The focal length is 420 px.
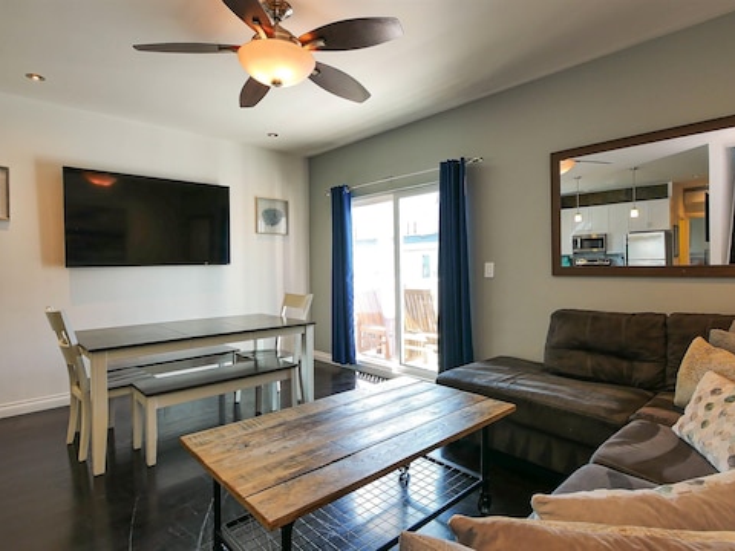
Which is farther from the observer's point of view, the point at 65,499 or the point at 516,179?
the point at 516,179

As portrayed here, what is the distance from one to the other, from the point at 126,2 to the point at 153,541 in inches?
104

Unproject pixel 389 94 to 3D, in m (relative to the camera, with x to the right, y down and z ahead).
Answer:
(0.18, -1.49, 3.46)

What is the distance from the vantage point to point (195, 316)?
175 inches

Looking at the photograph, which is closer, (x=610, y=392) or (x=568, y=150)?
(x=610, y=392)

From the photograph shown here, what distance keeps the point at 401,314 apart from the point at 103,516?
3.05 m

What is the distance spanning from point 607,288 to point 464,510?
1.81 m

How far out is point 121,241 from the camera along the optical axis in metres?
3.85

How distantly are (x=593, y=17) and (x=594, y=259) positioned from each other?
1.51 meters

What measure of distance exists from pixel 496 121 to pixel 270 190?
2.74m

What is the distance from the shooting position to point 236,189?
4.76m

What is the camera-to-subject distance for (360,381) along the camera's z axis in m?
4.31

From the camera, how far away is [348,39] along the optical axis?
79.8 inches

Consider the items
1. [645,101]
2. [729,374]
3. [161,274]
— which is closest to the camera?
[729,374]

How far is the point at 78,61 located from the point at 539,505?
3583 millimetres

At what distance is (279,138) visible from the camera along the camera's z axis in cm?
461

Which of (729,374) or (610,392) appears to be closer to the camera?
(729,374)

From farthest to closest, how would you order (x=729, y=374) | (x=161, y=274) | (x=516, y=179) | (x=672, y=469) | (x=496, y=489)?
(x=161, y=274), (x=516, y=179), (x=496, y=489), (x=729, y=374), (x=672, y=469)

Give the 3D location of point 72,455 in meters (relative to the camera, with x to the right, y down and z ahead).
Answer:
(-1.88, 1.15, 2.66)

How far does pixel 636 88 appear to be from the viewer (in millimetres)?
2775

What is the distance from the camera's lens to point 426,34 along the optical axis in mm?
2570

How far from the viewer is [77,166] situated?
371 centimetres

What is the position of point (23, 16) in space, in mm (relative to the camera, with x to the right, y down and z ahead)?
(-1905, -1436, 2305)
